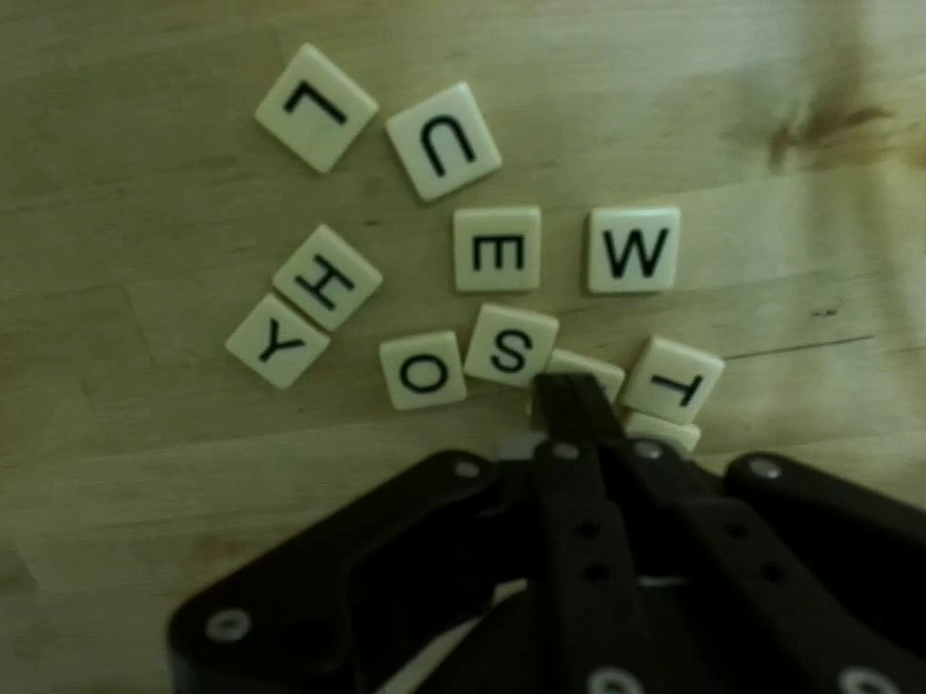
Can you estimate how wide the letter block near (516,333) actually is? ~1.9 cm
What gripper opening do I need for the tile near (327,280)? ~1.9 cm
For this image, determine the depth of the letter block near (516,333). ~16.5 cm
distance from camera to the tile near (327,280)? ~16.1 cm
